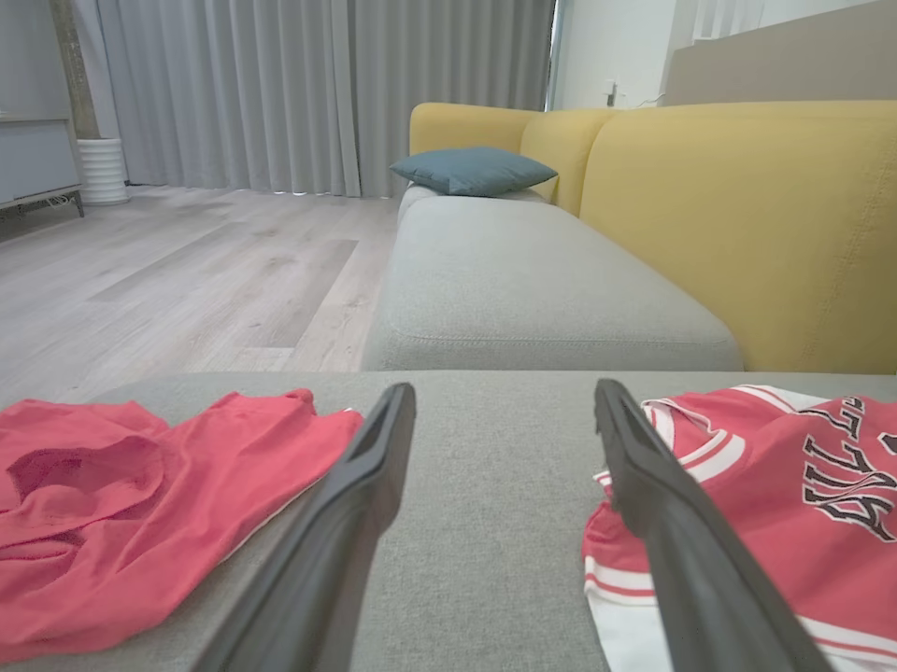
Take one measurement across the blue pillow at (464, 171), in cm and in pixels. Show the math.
Actual size ≈ 63.3 cm
Edges: (393, 171), (555, 171)
Size in the image = 555 − 393 = 162 px
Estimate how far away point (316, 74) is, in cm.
311.2
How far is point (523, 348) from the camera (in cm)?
61.8
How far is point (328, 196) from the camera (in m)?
3.408
